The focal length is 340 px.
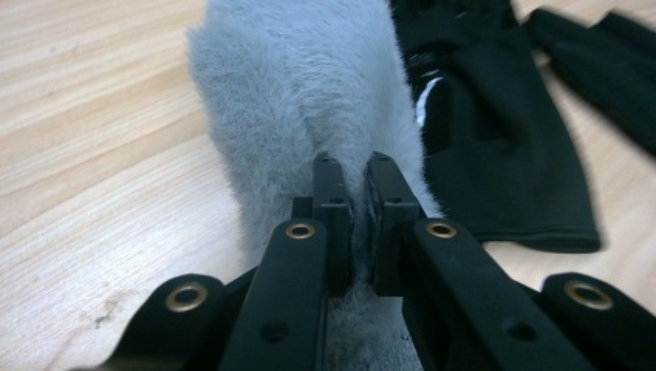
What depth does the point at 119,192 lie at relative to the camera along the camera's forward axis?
15.1cm

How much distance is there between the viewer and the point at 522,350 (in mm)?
46

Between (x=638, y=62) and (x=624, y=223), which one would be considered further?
(x=638, y=62)

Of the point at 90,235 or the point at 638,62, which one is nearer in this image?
the point at 90,235

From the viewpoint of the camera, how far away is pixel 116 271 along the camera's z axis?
13.7cm

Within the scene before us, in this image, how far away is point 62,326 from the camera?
0.127 m

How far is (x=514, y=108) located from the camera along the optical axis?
0.580 feet

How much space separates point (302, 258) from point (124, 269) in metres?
0.108

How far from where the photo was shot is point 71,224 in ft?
0.470

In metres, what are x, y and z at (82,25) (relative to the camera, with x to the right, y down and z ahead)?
(-0.140, -0.091, 0.190)

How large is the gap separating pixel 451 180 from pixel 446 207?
15 mm

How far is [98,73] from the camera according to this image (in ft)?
0.581

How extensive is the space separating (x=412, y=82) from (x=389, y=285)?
0.132 meters

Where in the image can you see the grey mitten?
[310,108]

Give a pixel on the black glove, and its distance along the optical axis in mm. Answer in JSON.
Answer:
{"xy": [497, 147], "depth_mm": 167}

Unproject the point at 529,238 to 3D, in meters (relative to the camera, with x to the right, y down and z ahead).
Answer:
(0.089, 0.023, 0.147)

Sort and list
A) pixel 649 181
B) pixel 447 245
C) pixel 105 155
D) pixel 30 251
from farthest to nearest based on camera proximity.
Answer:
1. pixel 649 181
2. pixel 105 155
3. pixel 30 251
4. pixel 447 245

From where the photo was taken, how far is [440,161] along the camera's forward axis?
165mm

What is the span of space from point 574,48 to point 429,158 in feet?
0.426
